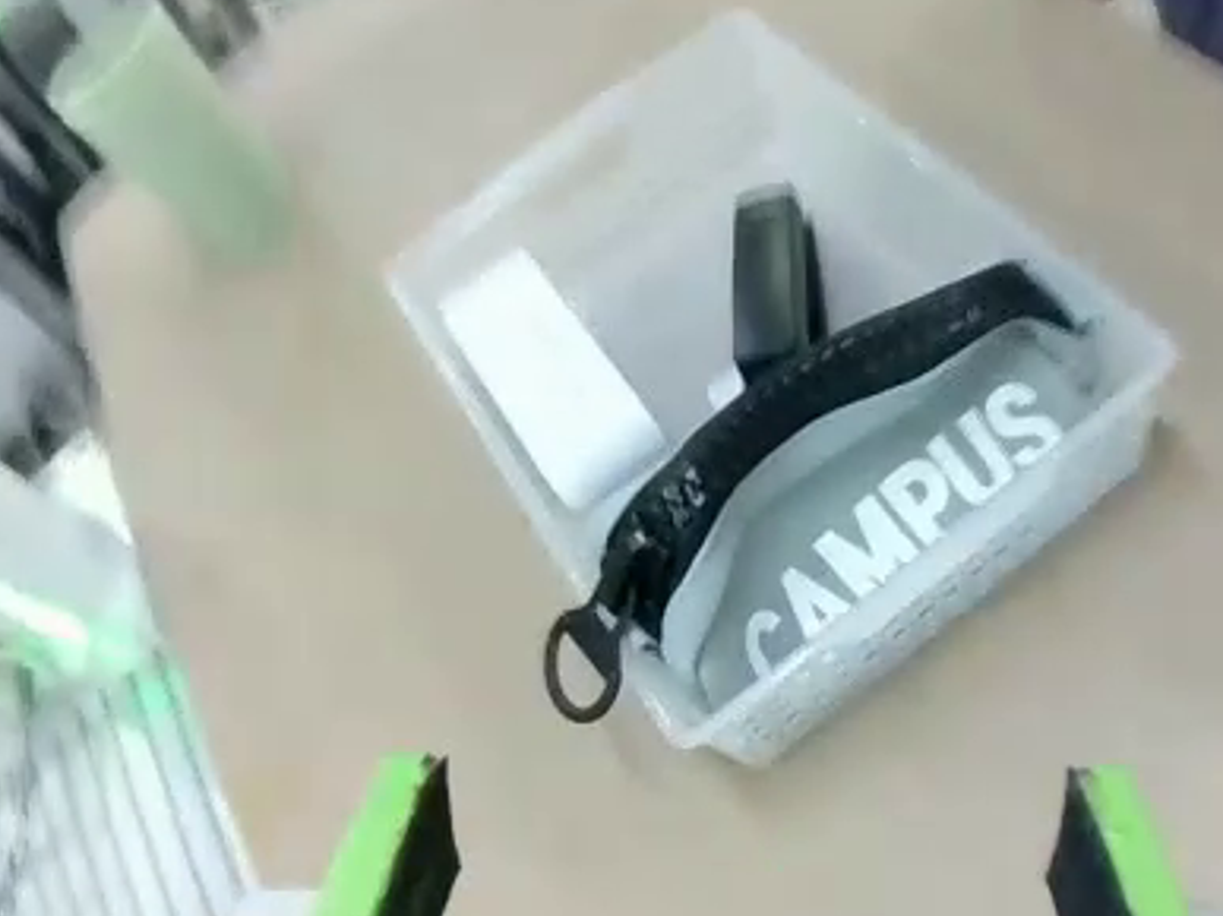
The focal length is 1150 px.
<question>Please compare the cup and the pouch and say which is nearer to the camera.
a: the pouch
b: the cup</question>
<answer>a</answer>
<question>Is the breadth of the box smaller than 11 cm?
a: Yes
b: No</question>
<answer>a</answer>
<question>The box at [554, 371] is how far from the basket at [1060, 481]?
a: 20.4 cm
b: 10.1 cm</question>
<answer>a</answer>
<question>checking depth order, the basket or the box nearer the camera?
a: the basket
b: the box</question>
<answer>a</answer>
